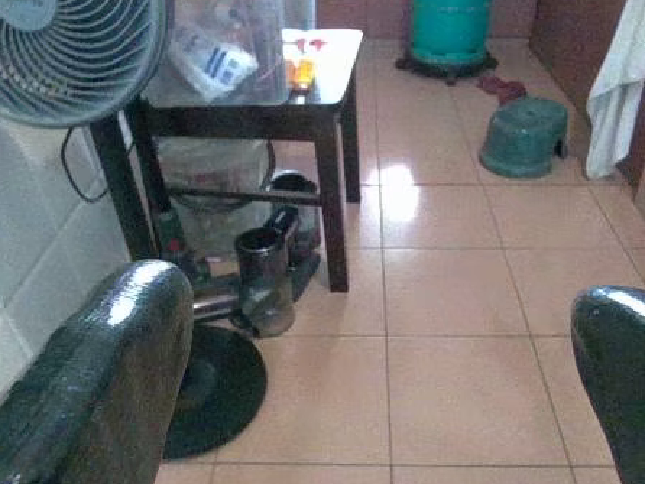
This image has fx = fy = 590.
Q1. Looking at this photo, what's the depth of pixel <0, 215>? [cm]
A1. 86.1cm or so.

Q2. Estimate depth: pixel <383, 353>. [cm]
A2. Around 114.2cm.

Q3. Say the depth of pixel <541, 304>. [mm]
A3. Somewhere near 1212mm.

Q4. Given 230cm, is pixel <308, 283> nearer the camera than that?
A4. yes

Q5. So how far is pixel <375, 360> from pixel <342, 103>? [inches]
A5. Around 19.0in, point to point.

